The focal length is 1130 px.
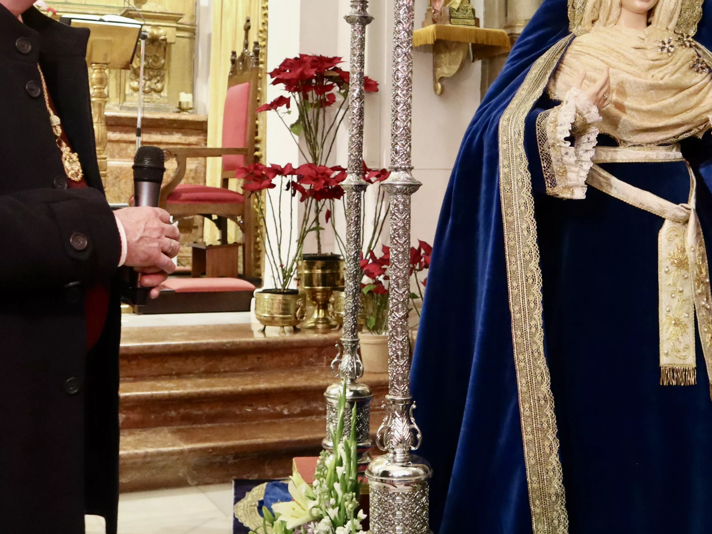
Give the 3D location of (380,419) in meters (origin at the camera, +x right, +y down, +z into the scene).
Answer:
(0.12, 0.70, 5.34)

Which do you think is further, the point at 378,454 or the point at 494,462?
the point at 378,454

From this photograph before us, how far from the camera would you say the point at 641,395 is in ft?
9.50

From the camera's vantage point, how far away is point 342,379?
3543 mm

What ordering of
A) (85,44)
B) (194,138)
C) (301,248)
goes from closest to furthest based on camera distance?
(85,44) → (301,248) → (194,138)

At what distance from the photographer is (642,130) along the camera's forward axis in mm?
2970

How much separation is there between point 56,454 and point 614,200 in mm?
1725

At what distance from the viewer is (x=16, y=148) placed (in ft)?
5.74

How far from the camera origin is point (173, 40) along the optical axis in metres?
10.6

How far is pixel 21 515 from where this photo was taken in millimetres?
1693

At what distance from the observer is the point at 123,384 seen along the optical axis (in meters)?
5.26

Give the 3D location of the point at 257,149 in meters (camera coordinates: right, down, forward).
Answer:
(-0.70, -0.85, 8.10)

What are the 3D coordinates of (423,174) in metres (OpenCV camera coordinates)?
(0.37, -0.51, 6.15)

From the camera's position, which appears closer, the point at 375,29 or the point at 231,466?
the point at 231,466

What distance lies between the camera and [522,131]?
2.88 meters

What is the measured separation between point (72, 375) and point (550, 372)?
1472mm

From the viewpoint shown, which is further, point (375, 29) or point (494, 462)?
point (375, 29)

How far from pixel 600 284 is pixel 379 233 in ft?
10.5

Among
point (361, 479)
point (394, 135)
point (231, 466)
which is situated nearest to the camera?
point (394, 135)

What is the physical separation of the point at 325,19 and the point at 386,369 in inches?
101

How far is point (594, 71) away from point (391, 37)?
232cm

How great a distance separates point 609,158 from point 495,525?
99cm

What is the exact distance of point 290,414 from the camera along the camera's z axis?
17.6 feet
